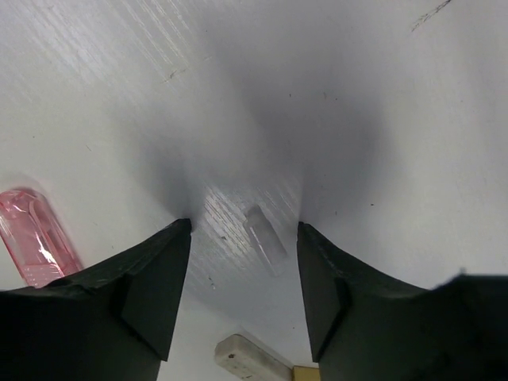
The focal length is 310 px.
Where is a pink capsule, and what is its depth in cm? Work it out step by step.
Position in the image: (36, 236)
Opposite edges: (7, 249), (58, 221)
Apparent span = sqrt((58 - 7)^2 + (249 - 221)^2) = 58 px
Physical span: about 2.6 cm
Depth = focal length * physical span / apparent span = 310 * 2.6 / 58 = 13.9 cm
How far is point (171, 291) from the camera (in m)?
0.118
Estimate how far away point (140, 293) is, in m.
0.087
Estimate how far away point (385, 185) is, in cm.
13.9
